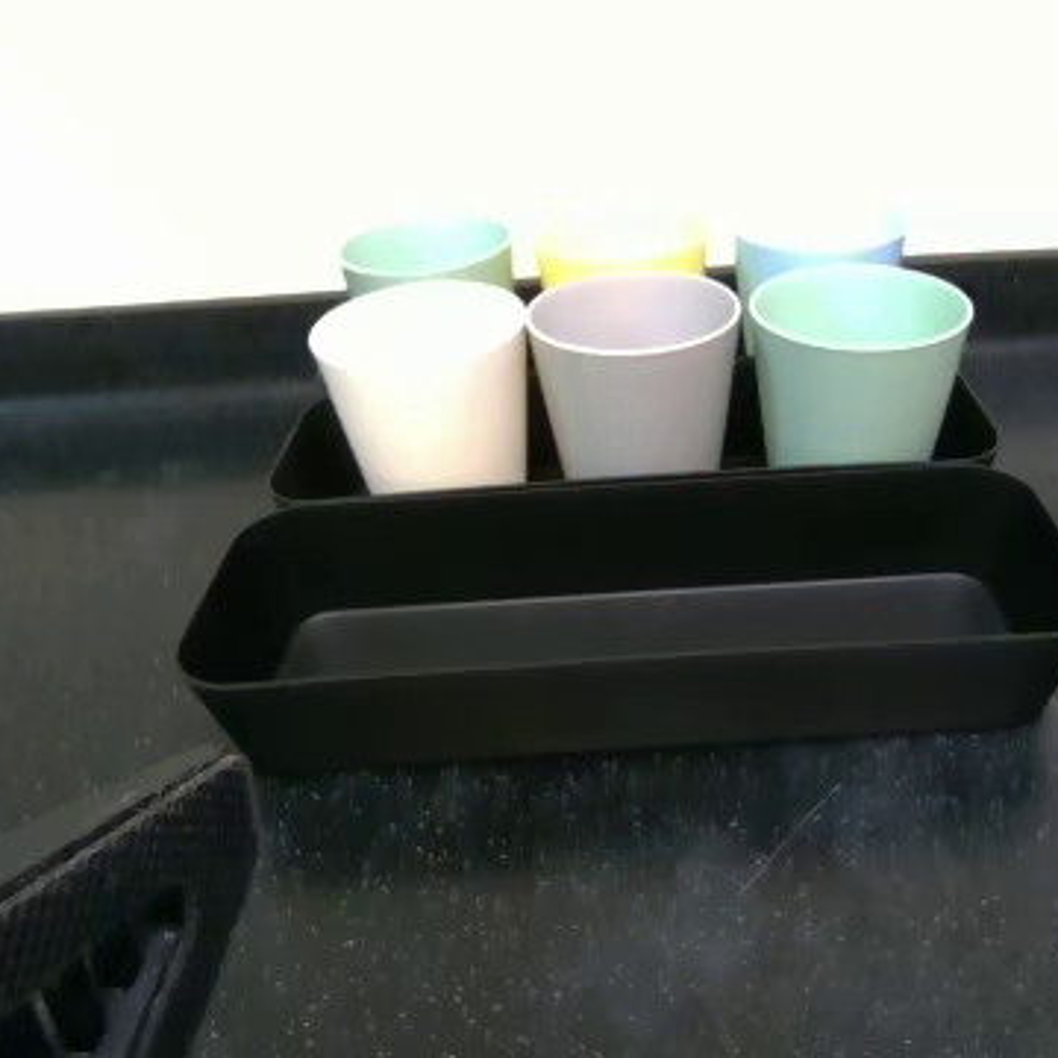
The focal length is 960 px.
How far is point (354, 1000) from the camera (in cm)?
22.8
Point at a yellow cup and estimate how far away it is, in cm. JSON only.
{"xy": [621, 245], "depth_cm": 45.1}
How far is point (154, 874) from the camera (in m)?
0.082
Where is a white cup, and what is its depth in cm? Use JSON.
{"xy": [418, 327], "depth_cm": 38.1}
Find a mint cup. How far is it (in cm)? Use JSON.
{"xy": [824, 357], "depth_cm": 32.5}
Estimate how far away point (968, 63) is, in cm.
47.8
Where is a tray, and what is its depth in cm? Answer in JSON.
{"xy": [739, 606], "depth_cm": 34.1}
